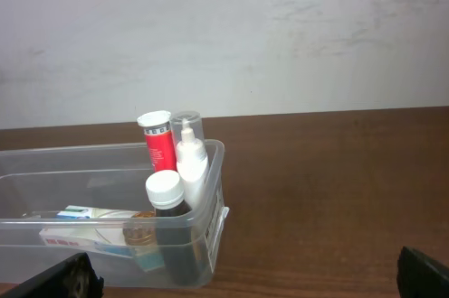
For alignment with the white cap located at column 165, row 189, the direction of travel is left.
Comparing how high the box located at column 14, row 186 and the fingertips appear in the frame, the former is higher.
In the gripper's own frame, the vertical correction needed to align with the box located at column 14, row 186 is 5 inches down.
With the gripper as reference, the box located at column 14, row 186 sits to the left.
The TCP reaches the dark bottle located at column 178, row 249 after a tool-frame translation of 2 inches to the left, 4 inches down and 5 inches forward.
